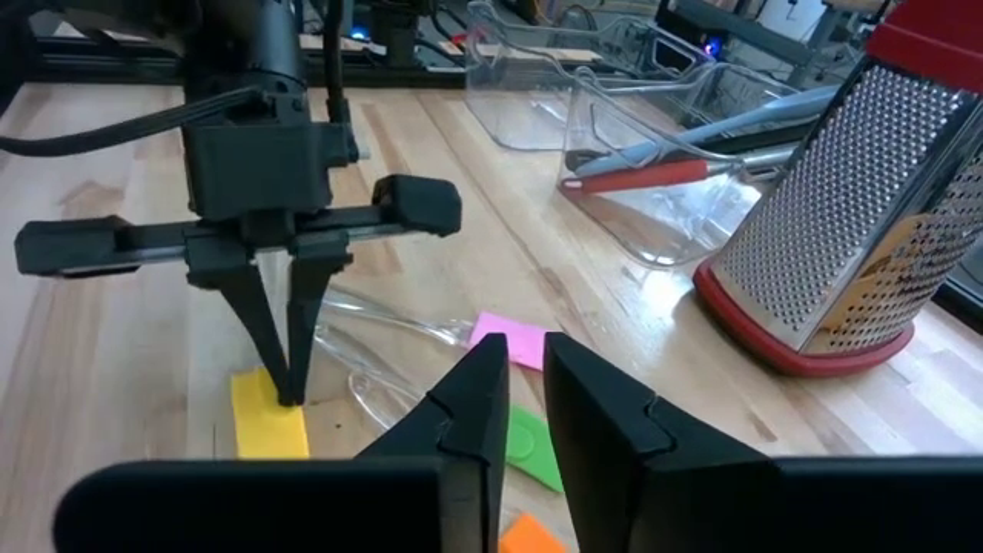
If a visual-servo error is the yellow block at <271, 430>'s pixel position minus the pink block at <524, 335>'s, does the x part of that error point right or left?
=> Left.
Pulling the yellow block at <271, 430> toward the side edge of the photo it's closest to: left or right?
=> Left.
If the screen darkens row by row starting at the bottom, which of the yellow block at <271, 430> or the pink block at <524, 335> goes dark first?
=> The yellow block.
